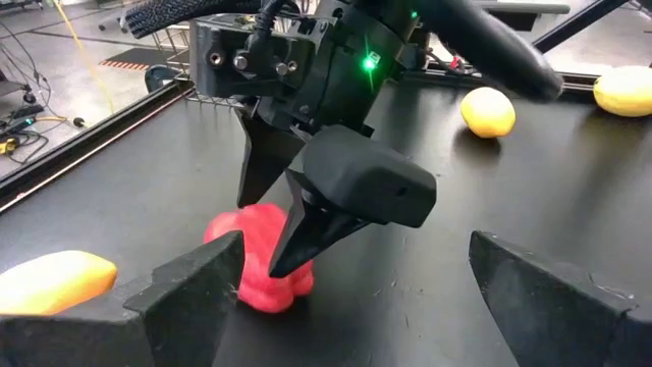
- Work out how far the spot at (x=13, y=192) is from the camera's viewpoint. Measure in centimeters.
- Approximately 36.0cm
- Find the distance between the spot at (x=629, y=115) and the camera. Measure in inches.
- Approximately 19.0in
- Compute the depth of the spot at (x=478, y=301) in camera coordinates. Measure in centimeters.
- Approximately 26.0cm
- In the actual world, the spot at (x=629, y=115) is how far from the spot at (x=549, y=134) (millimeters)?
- Approximately 143mm
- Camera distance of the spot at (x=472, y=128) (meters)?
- Approximately 0.429m
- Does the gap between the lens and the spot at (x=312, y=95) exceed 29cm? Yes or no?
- No
